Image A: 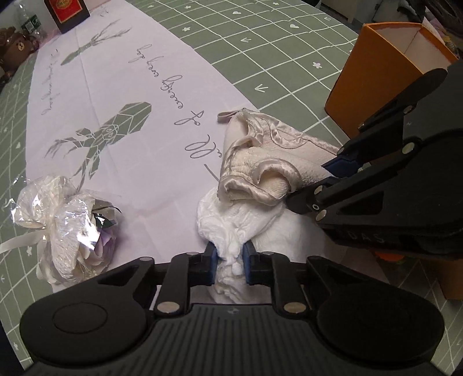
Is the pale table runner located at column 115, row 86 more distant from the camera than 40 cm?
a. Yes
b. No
b
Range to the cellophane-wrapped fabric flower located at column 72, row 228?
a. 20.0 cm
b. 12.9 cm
b
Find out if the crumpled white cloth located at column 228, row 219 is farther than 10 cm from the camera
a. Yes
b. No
a
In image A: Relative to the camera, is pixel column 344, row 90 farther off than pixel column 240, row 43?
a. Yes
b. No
b
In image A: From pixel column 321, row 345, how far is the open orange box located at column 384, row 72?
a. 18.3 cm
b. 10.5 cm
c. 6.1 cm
a
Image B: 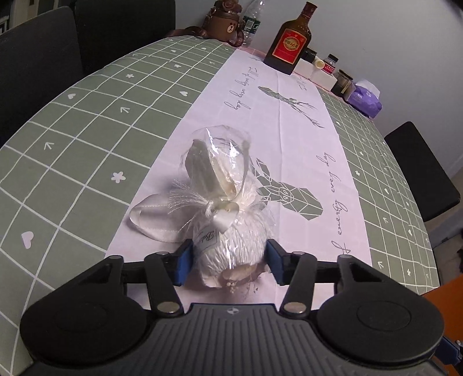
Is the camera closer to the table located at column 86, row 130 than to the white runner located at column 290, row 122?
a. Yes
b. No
a
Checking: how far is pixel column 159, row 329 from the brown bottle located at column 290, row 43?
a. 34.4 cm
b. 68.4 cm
b
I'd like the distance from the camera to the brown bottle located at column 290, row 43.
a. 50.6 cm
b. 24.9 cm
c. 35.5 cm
a
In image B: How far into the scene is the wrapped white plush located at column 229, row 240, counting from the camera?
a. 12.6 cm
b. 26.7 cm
a
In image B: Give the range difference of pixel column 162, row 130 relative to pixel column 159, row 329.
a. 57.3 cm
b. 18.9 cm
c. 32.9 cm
b
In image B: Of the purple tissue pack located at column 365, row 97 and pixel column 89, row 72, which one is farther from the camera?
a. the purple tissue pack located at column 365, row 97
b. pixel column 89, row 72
a
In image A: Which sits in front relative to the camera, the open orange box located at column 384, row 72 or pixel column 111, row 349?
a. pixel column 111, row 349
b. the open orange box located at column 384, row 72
a
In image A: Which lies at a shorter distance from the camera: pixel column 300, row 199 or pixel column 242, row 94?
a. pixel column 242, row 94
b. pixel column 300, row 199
b
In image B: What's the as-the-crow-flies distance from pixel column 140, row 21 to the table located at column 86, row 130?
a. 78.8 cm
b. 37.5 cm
b
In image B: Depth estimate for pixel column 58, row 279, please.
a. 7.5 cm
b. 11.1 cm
b
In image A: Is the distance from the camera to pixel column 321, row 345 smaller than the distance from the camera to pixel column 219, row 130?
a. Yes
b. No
a
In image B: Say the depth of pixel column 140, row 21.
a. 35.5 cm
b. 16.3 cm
a
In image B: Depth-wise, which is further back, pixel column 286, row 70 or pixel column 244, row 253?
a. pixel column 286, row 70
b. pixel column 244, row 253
a
